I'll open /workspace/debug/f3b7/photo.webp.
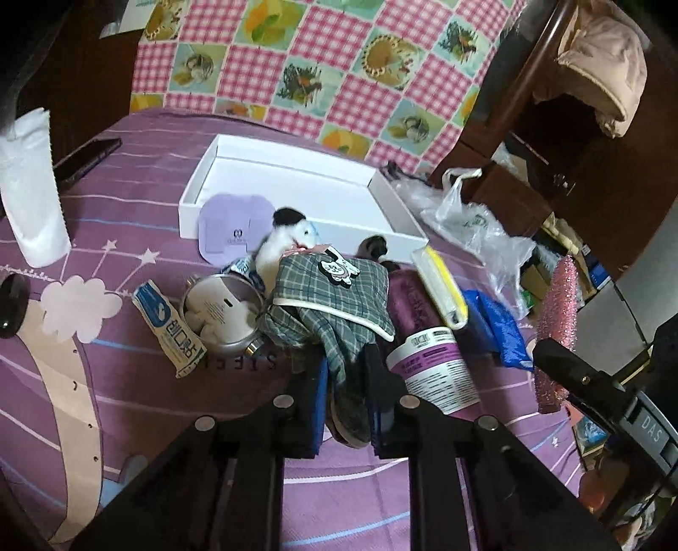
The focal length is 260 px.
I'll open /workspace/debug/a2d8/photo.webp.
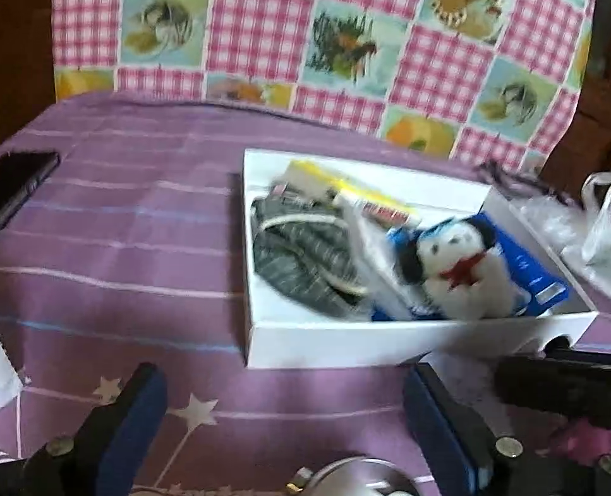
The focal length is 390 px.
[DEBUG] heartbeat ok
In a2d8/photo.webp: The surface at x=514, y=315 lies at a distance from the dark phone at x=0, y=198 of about four hundred two millimetres.
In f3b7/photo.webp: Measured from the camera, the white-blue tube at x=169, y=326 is one hundred forty-one millimetres away.
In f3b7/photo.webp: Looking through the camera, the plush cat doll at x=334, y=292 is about one hundred twenty-five millimetres away.
